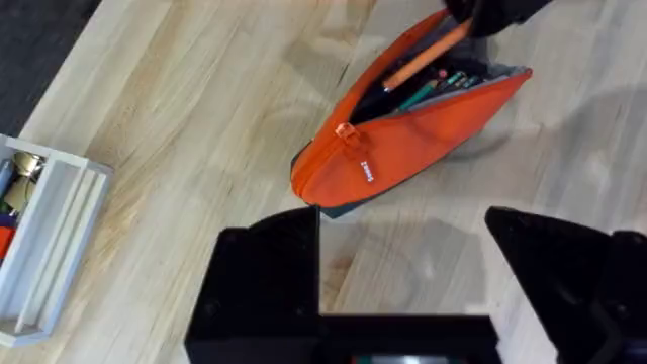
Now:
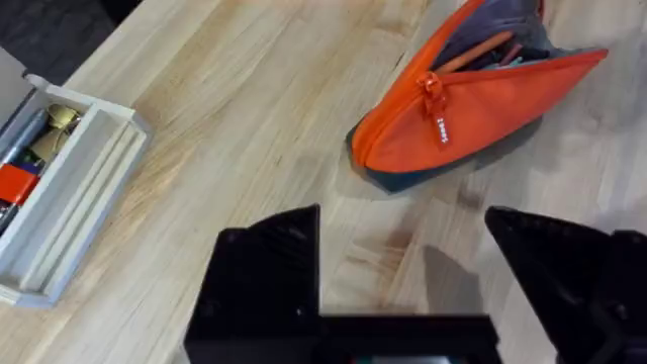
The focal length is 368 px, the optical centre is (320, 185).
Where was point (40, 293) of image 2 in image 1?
[35, 328]
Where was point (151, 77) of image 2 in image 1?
[105, 110]
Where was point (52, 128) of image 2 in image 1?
[19, 177]
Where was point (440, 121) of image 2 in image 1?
[363, 164]
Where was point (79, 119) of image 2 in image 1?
[41, 167]
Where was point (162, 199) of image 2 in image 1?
[128, 234]
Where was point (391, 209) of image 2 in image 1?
[334, 234]
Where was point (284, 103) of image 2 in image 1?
[232, 129]
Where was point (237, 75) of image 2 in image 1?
[185, 101]
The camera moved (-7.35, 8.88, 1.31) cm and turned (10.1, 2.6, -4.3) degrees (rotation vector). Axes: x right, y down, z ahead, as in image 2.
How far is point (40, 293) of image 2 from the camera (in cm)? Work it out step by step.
Match in image 1: (35, 328)
Lens distortion: small
Corrected for the turn = (35, 328) rotated by (-10.1, -2.6, 4.3) degrees = (-34, 390)
Shift in y = 390 - 293 = 97 px
Pixels from centre = 390 - 185 = 205 px
Depth = (focal length · move down - pixels from centre · move ahead) / shift = (368 · 8.88 - 205 · 1.31) / 97 = (3267.84 - 268.55) / 97 = 2999.29 / 97 = 30.9 cm
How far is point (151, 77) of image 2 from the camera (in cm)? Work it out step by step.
Match in image 1: (105, 110)
Lens distortion: small
Corrected for the turn = (105, 110) rotated by (-10.1, -2.6, 4.3) degrees = (91, 158)
Shift in y = 158 - 77 = 81 px
Pixels from centre = 158 - 185 = -27 px
Depth = (focal length · move down - pixels from centre · move ahead) / shift = (368 · 8.88 - (-27) · 1.31) / 81 = (3267.84 - (-35.37)) / 81 = 3303.21 / 81 = 40.8 cm
